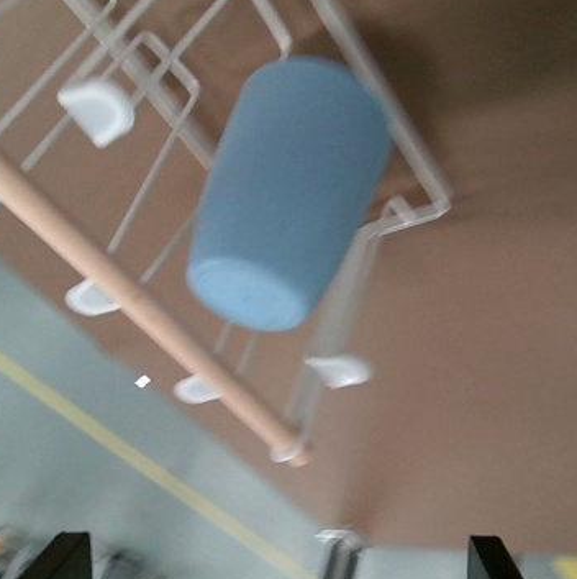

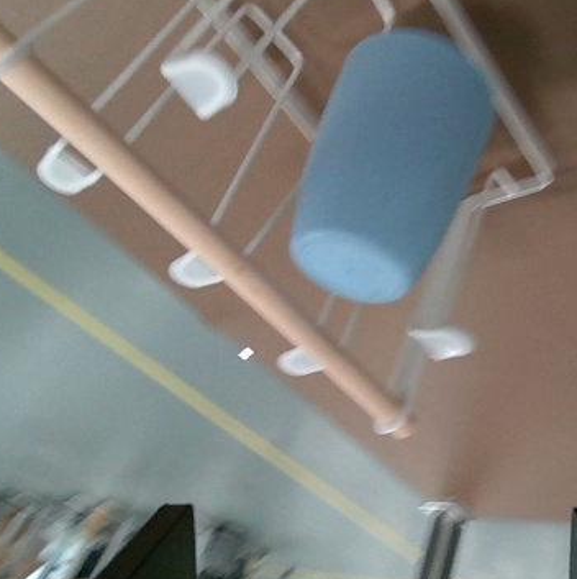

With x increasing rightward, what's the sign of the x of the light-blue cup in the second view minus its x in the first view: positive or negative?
positive
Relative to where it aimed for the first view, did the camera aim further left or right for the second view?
left
